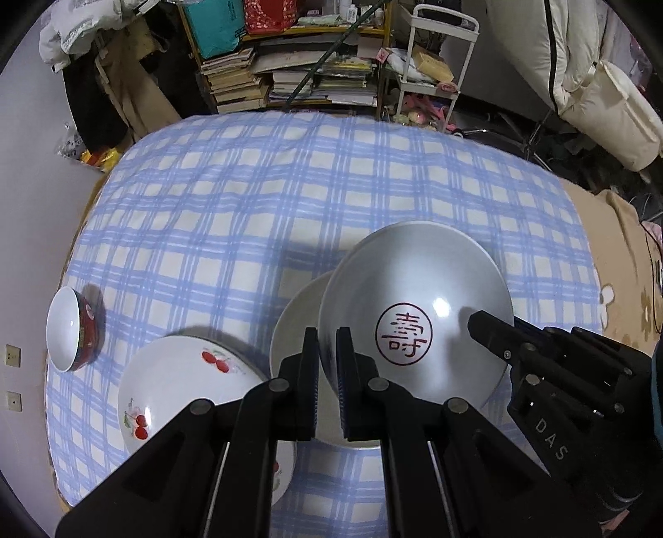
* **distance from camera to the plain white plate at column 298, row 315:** 19.1 centimetres.
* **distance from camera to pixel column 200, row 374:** 21.0 centimetres.
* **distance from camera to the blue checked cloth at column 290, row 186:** 28.7 centimetres.
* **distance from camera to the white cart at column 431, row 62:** 52.8 centimetres.
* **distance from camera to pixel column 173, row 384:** 20.6 centimetres.
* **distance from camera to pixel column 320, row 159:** 30.5 centimetres.
